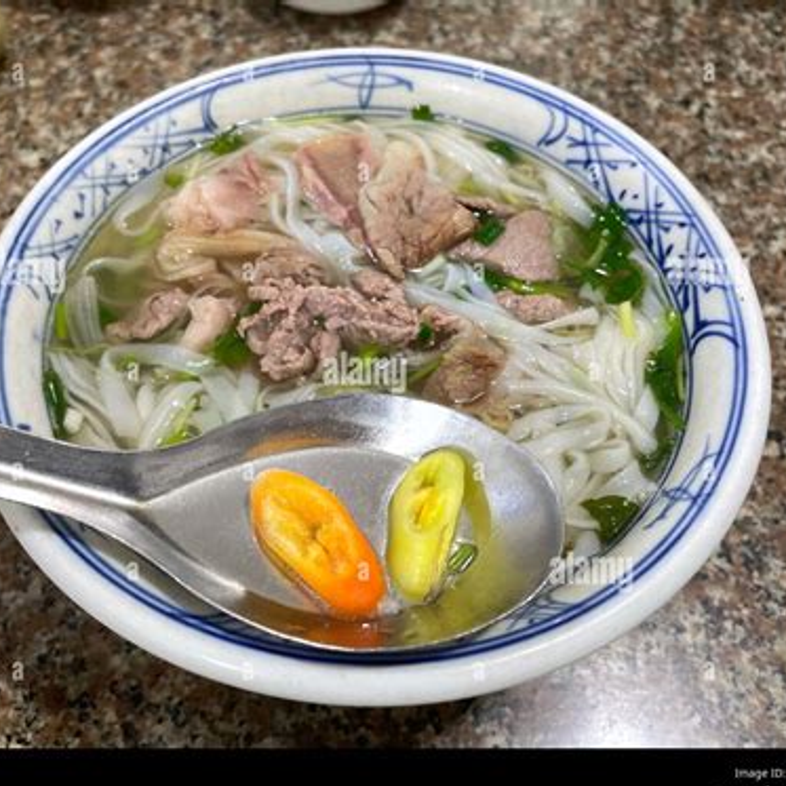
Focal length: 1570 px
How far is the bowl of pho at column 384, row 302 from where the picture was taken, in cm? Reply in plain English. Relative to the camera, the bowl of pho at column 384, row 302 sits at a depth of 39 cm.
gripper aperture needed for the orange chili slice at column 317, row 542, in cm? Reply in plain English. The orange chili slice at column 317, row 542 is roughly 2 cm across.
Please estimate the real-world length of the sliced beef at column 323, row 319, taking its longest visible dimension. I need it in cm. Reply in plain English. The object referred to as the sliced beef at column 323, row 319 is roughly 4 cm long.
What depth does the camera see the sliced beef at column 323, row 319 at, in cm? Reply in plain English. The z-distance from the camera to the sliced beef at column 323, row 319 is 39 cm.
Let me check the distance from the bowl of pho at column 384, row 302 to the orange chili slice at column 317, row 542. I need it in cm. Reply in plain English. The distance of the bowl of pho at column 384, row 302 from the orange chili slice at column 317, row 542 is about 8 cm.
